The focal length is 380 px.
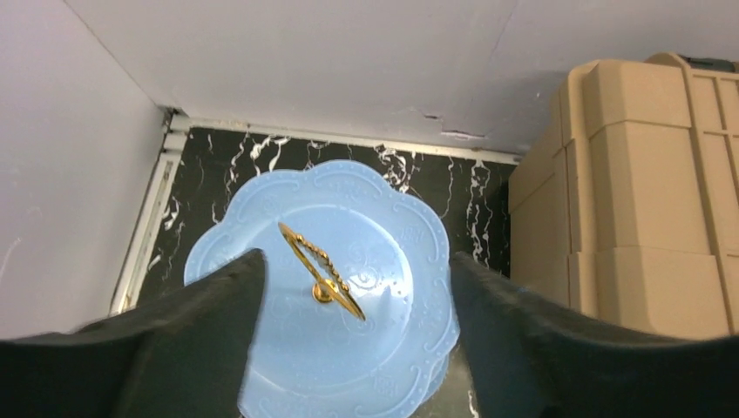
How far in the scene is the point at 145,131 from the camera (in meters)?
0.486

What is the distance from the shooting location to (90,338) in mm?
63

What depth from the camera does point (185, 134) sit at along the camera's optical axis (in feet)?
1.644

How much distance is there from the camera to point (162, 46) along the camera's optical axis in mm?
392

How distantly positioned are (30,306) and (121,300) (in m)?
0.090

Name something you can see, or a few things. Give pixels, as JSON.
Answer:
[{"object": "cake stand", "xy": [384, 217]}, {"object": "gold ring handle", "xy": [322, 272]}]

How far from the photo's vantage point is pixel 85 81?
1.245ft

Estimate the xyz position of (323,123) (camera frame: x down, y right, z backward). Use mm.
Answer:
(-115, -50, -486)

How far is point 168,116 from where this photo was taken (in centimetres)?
51.6

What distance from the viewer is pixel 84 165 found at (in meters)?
0.391

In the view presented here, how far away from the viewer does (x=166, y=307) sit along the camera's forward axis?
8.8 centimetres

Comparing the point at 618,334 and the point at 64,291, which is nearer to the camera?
the point at 618,334

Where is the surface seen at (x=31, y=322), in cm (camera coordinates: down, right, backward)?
(10.3, -30.9, -34.8)

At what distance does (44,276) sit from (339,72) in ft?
1.163

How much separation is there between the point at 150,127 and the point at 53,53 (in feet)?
0.513

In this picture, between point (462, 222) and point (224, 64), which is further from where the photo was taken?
point (462, 222)

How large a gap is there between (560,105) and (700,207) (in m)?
0.122
